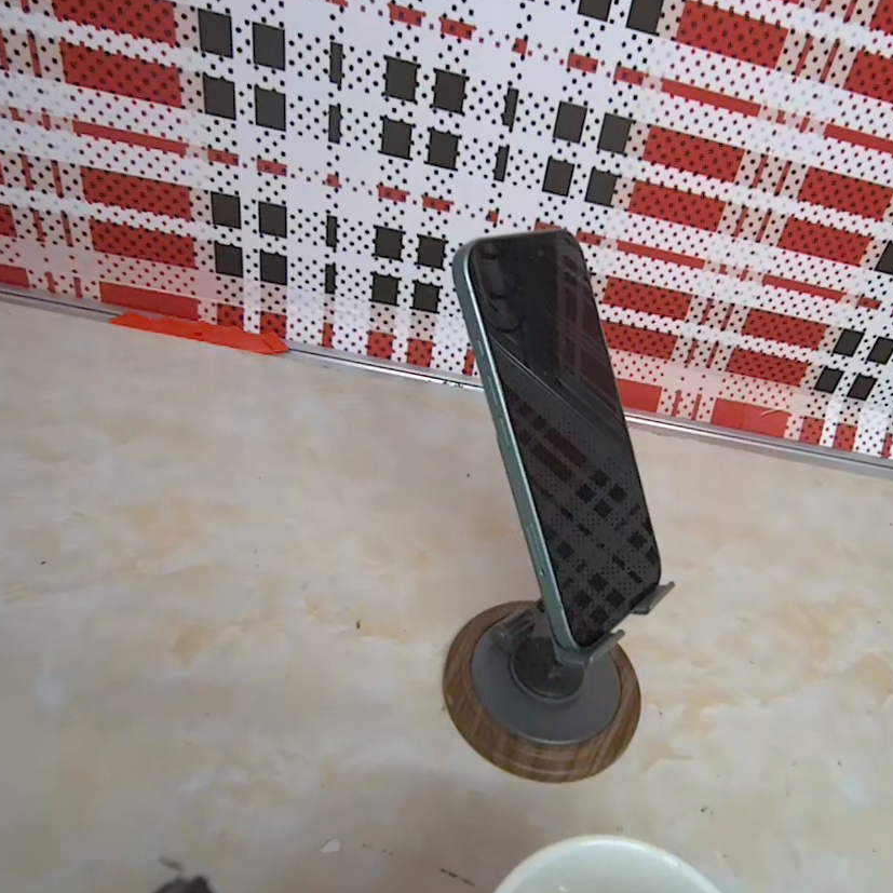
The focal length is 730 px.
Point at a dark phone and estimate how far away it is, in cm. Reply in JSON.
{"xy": [526, 273], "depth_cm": 26.8}
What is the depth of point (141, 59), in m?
0.444
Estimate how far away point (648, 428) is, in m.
0.589
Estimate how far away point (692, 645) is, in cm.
39.2
